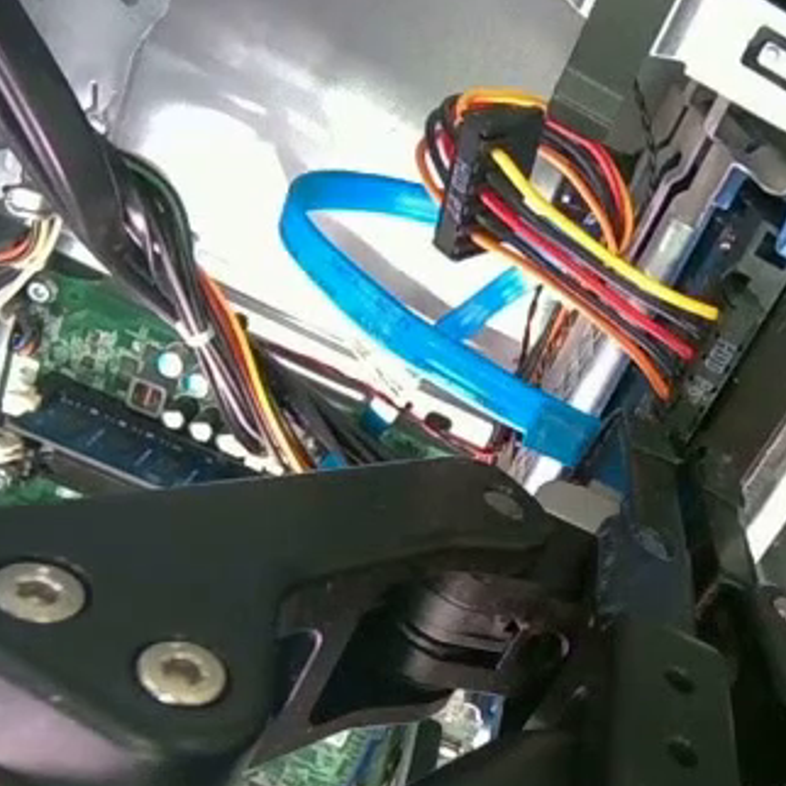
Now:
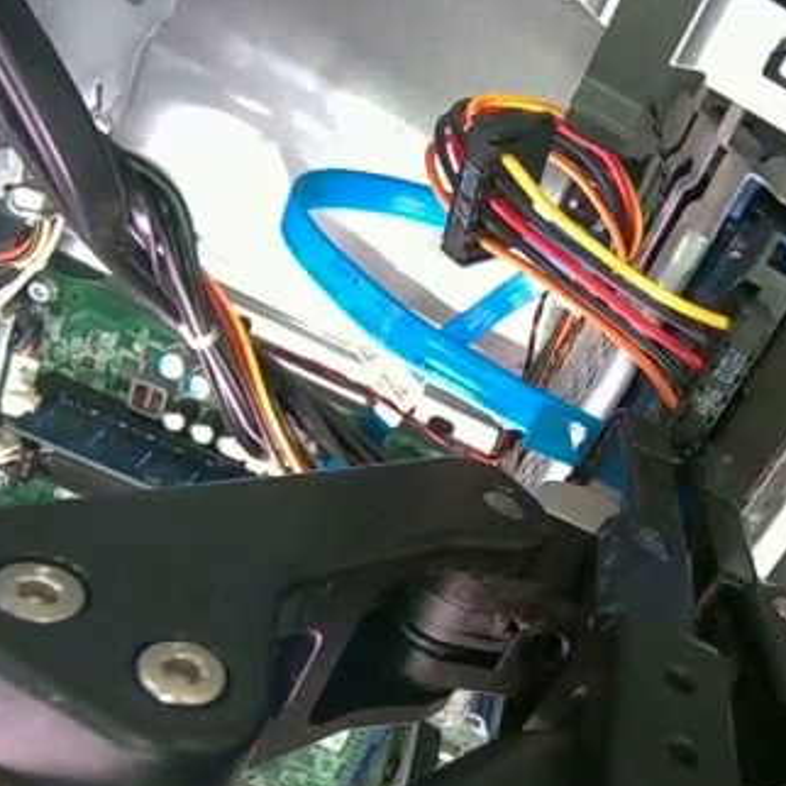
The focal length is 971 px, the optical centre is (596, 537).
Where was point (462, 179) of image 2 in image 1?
[453, 174]
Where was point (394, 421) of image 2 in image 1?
[390, 416]
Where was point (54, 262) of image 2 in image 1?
[53, 262]
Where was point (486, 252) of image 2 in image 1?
[478, 246]
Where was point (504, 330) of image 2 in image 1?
[498, 325]
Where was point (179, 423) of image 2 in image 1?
[178, 421]
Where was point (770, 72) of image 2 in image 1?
[748, 60]
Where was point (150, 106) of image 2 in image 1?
[145, 106]
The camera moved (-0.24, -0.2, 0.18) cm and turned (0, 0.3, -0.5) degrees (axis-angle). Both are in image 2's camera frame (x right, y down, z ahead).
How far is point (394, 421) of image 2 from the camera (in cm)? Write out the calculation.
Match in image 1: (390, 416)
Lens distortion: small
Without the rotation = (390, 416) rotated by (0, -0.3, 0.5) degrees = (386, 414)
Disparity in x = 386 - 394 = -8 px, too small to triangulate
Depth ≈ 26.4 cm
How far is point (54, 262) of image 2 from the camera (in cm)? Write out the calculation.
Match in image 1: (53, 262)
Lens distortion: small
Without the rotation = (53, 262) rotated by (0, -0.3, 0.5) degrees = (49, 256)
Disparity in y = 256 - 262 = -6 px, too small to triangulate
Depth ≈ 29.3 cm
